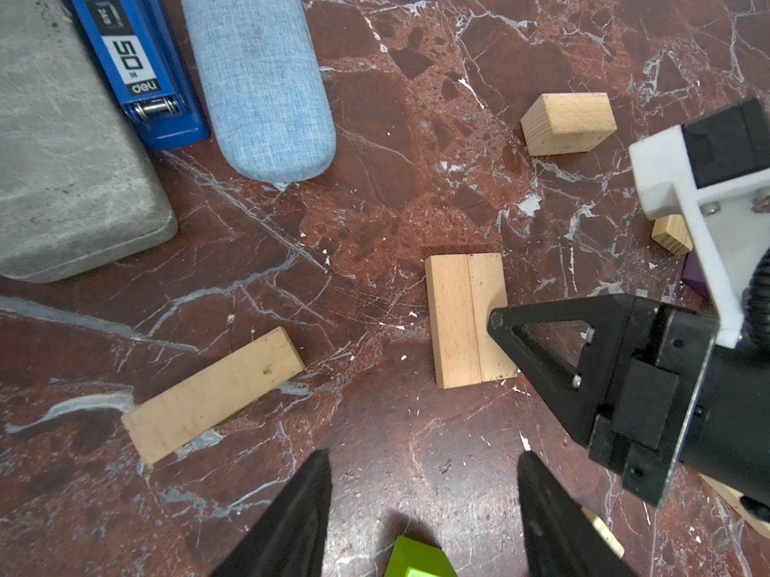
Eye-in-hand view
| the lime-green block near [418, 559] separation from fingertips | 108 millimetres. |
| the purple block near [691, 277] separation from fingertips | 292 millimetres. |
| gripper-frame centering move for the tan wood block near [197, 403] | Left: 110 millimetres; down: 29 millimetres. |
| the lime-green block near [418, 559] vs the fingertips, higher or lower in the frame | Lower. |
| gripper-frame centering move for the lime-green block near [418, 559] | Left: 4 millimetres; down: 104 millimetres. |
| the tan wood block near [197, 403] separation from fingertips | 126 millimetres. |
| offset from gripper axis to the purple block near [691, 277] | Right: 225 millimetres; down: 28 millimetres. |
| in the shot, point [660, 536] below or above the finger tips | Below. |
